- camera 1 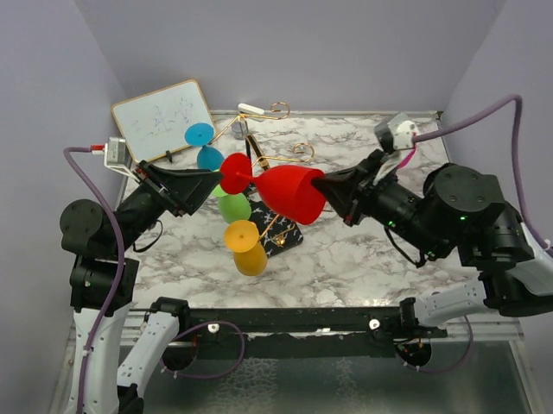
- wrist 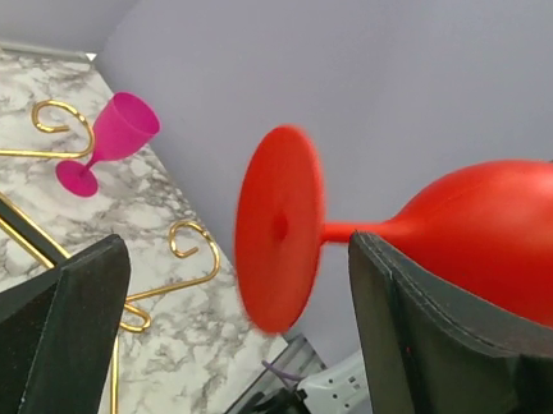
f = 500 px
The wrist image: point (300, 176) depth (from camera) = 0.162 meters
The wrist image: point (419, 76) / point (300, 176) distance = 0.716 meters
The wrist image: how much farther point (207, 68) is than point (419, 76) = 0.167 meters
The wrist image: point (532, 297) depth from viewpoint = 0.193 meters
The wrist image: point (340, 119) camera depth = 0.880 meters
